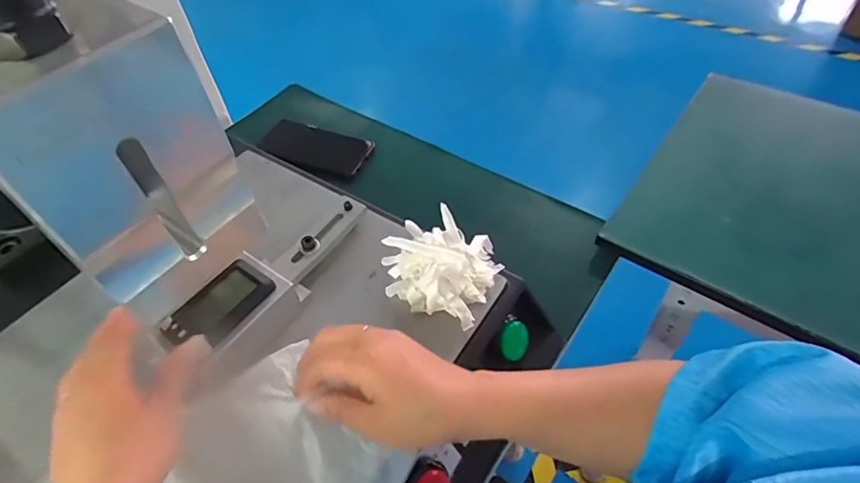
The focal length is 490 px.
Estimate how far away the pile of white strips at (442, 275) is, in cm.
44.2
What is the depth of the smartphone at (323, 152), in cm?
72.3
